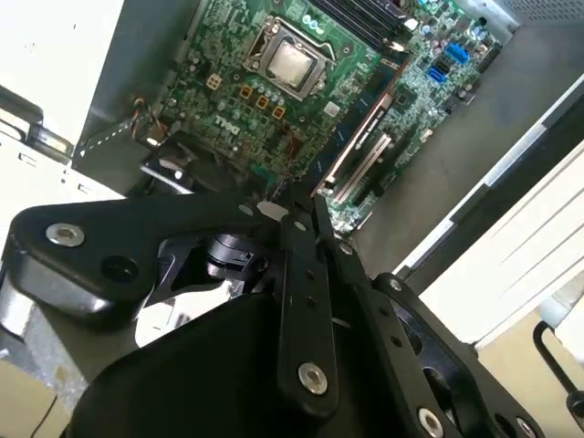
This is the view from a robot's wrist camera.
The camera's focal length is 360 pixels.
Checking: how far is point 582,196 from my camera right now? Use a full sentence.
The distance between the lens and point 582,196 is 0.418 meters.
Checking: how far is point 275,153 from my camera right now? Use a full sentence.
The distance between the lens and point 275,153 is 0.384 meters.
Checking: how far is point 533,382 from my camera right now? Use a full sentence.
The distance between the lens and point 533,382 is 1.434 meters.
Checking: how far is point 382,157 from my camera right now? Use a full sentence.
The distance between the lens and point 382,157 is 0.375 meters.
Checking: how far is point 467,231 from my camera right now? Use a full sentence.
The distance between the lens and point 467,231 is 0.244 meters.
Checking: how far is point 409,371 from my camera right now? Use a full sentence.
The distance between the lens and point 409,371 is 0.074 meters.
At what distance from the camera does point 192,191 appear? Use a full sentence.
Looking through the camera, point 192,191 is about 0.256 meters away.
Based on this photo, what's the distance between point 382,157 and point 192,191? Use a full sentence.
The actual distance between point 382,157 and point 192,191 is close to 0.209 meters.
